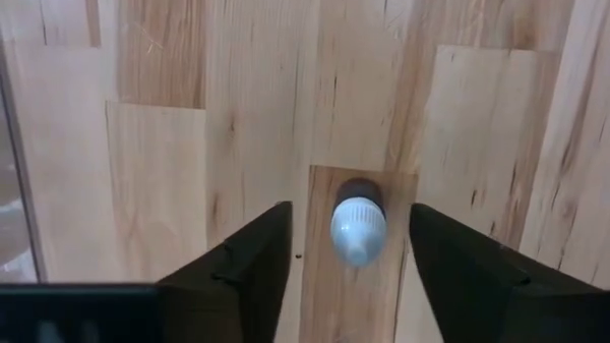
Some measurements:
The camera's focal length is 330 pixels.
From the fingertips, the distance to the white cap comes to one centimetre.
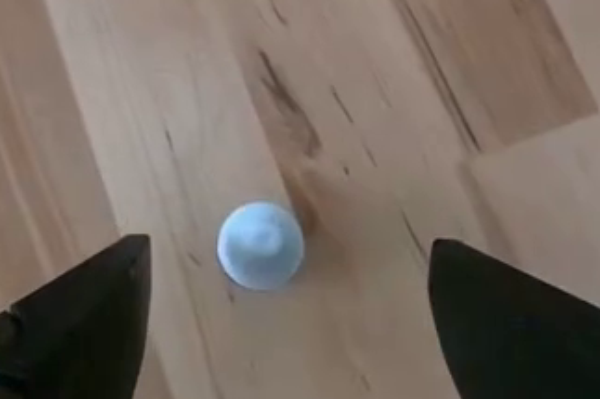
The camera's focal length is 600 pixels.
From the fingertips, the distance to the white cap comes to one centimetre.
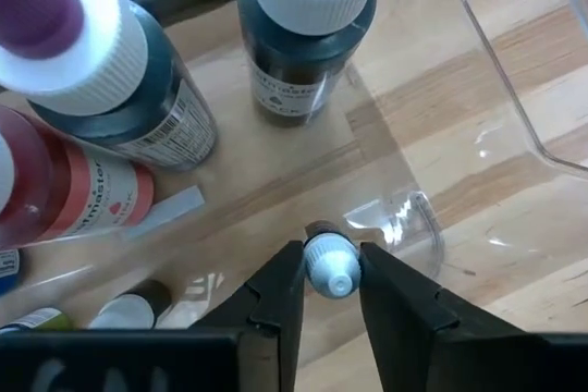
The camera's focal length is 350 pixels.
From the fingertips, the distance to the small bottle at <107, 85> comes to eight centimetres.
